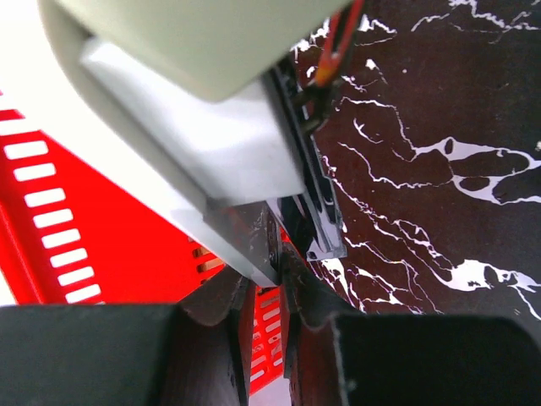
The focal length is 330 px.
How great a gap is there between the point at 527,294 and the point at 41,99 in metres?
0.17

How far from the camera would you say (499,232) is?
139mm

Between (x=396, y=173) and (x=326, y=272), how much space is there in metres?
0.15

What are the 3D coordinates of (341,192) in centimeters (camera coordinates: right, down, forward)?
(5.2, -1.0, 25.0)

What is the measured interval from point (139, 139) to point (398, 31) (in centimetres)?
15.5

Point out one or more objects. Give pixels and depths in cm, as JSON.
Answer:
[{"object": "stapler", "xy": [194, 127], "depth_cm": 5.1}]

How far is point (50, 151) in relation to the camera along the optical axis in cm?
22.4

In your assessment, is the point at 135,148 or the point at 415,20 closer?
the point at 135,148

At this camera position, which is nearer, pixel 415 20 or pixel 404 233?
pixel 415 20

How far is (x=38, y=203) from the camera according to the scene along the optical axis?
0.23m

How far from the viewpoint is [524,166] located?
12.2 cm

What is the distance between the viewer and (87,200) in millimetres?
240

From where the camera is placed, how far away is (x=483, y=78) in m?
0.13

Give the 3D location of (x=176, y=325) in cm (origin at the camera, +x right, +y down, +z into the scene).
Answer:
(-1.1, 1.4, 3.7)

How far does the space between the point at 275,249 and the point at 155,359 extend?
0.09 metres

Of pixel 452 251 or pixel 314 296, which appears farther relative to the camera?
pixel 452 251

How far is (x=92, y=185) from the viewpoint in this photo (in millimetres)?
240

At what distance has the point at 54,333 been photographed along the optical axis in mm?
32
